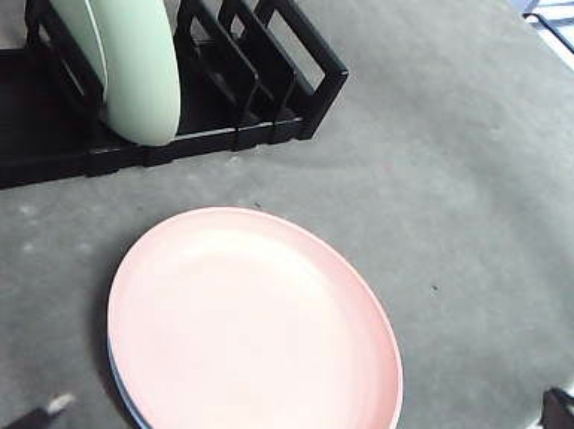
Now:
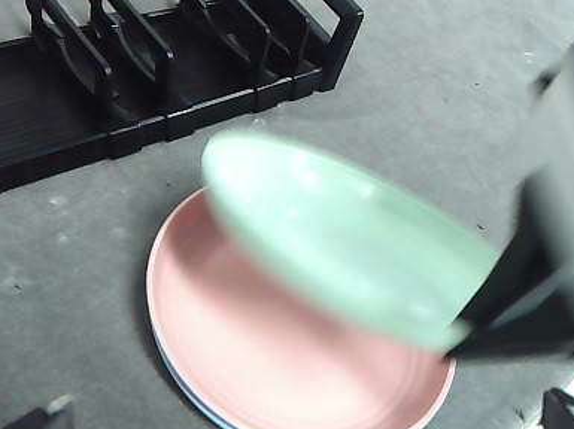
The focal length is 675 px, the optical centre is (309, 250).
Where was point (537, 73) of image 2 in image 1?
[501, 150]
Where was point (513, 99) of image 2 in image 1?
[477, 171]
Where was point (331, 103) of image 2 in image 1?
[307, 152]
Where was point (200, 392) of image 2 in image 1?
[147, 415]
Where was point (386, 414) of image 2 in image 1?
out of view
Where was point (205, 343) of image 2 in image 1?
[157, 367]
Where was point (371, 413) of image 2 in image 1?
out of view
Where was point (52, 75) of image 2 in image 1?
[40, 88]
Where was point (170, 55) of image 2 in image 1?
hidden
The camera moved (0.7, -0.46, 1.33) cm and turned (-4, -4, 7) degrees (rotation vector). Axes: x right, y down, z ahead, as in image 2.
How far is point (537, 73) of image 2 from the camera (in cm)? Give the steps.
Same point in image 1: (501, 150)
Lens distortion: small
Without the rotation = (501, 150) rotated by (4, 4, -7) degrees = (539, 72)
Disparity in x = 539 − 537 = 2 px, too small to triangulate
Depth ≈ 71.8 cm
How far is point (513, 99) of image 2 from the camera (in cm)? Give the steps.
Same point in image 1: (477, 171)
Lens distortion: small
Without the rotation = (477, 171) rotated by (4, 4, -7) degrees = (516, 97)
Disparity in x = 516 − 513 = 3 px, too small to triangulate
Depth ≈ 67.9 cm
